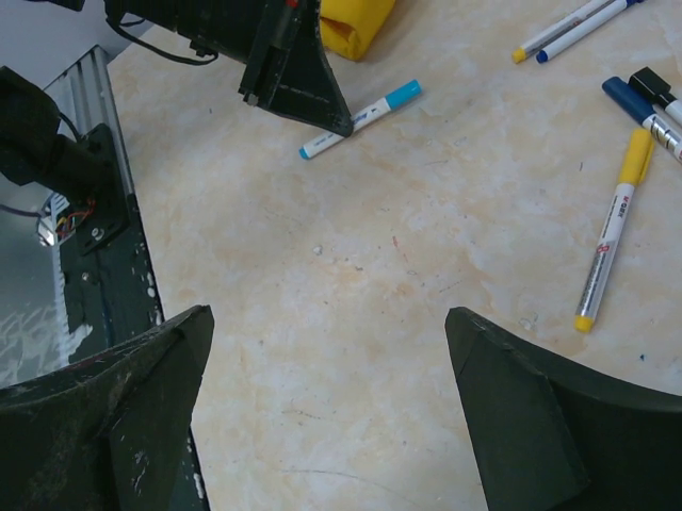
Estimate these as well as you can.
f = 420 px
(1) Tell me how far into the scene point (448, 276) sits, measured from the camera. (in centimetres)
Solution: That's 30.1 centimetres.
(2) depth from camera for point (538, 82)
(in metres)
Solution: It's about 0.328 metres away.
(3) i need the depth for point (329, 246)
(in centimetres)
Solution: Around 35.2 centimetres.
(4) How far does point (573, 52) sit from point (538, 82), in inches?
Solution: Estimated: 1.4 inches.
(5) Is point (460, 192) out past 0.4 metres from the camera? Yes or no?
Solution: no
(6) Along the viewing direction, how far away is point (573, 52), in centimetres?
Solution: Its depth is about 32.5 centimetres.
